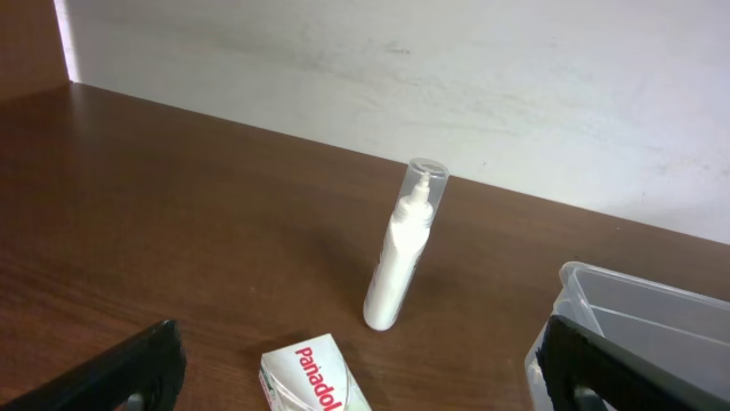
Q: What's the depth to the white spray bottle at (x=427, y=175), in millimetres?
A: About 256 mm
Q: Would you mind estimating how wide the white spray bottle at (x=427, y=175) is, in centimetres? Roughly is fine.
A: About 3 cm
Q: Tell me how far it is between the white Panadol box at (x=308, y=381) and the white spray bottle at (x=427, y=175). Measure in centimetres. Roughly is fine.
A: About 15 cm
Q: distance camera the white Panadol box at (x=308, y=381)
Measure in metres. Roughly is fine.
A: About 0.23 m
